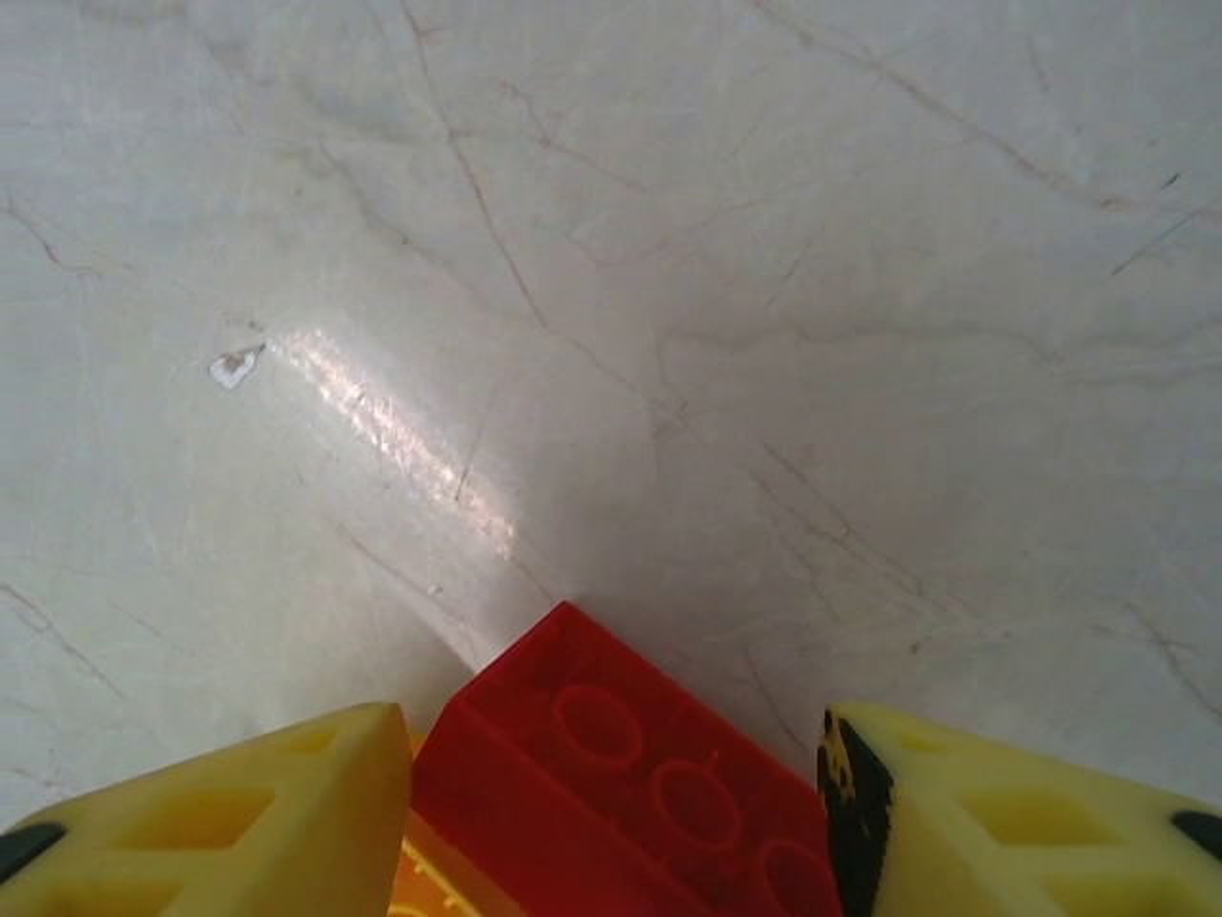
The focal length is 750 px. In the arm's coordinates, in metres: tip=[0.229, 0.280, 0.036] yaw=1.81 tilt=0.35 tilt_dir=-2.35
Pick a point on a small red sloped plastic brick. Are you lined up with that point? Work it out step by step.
Small red sloped plastic brick: pixel (587, 784)
Going straight down, the gripper lands at: (629, 700)
Error right in the picture ≈ -0.004 m
Error up in the picture ≈ -0.006 m
Picture right, in the arm's axes = (cos(yaw), sin(yaw)) = (cos(1.81), sin(1.81)) = (-0.237, 0.972)
Picture up, in the arm's axes = (-sin(yaw), cos(yaw)) = (-0.972, -0.237)
Move = error right * picture right + error up * picture up = -0.004 * (-0.237, 0.972) + (-0.006) * (-0.972, -0.237) = (0.007, -0.002) m
Goal = tip + move = (0.229, 0.280) + (0.007, -0.002) = (0.236, 0.278) m
Length of the move = sqrt(0.007^2 + (-0.002)^2) = 0.007 m
Lined up (within 0.02 m)? 0.007 < 0.02, so yes
